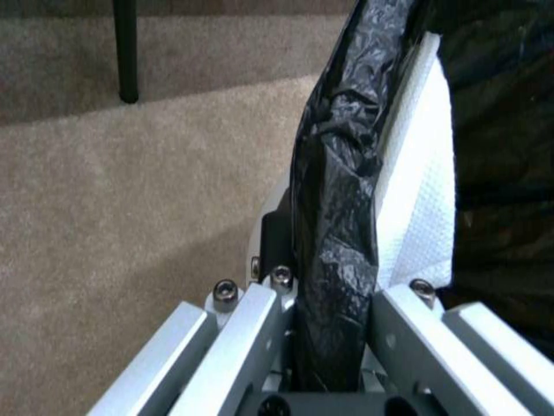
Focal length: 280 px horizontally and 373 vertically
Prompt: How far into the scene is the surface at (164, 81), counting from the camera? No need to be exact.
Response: Approx. 19 in.

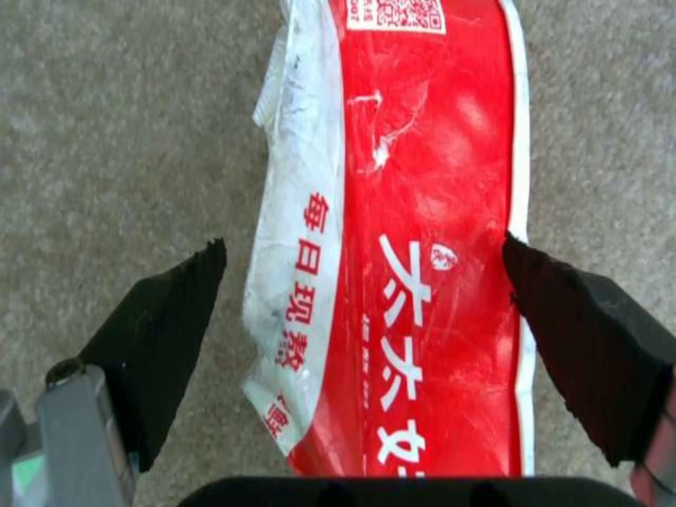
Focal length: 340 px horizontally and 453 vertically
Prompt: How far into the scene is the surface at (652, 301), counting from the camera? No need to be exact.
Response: Approx. 5 in.

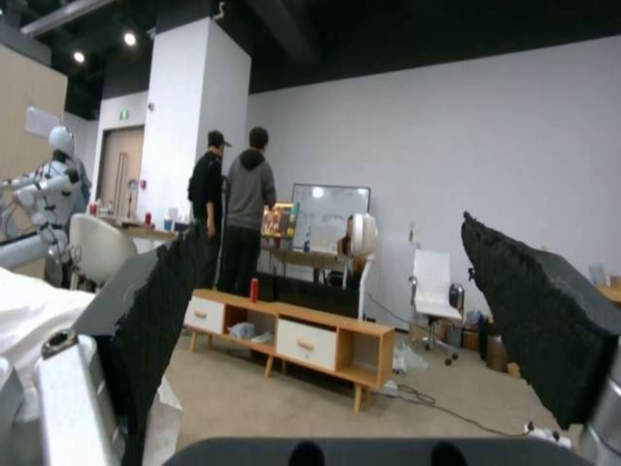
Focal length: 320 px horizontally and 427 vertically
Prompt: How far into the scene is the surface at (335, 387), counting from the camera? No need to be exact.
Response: Approx. 87 in.

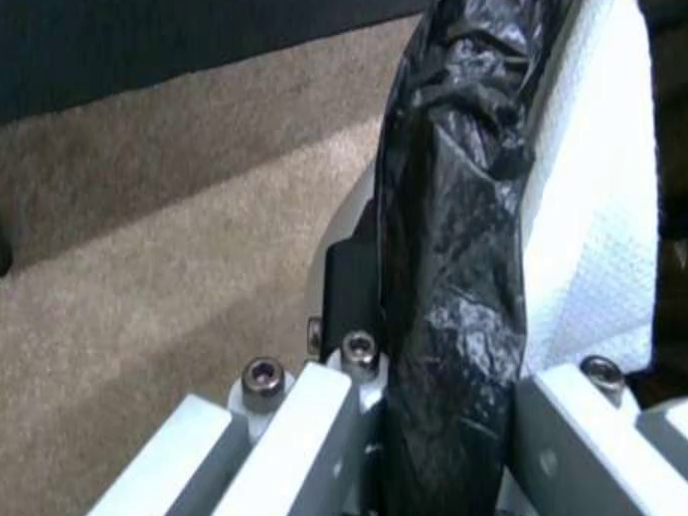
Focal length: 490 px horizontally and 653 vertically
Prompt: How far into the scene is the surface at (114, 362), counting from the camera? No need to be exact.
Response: Approx. 16 in.

